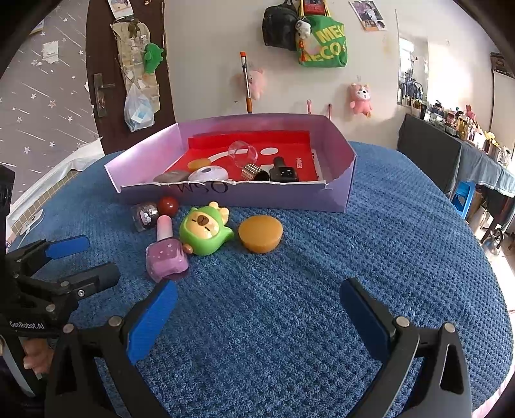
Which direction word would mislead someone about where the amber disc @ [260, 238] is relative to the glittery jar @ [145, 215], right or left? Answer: Left
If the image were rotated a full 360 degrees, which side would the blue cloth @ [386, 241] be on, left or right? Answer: Right
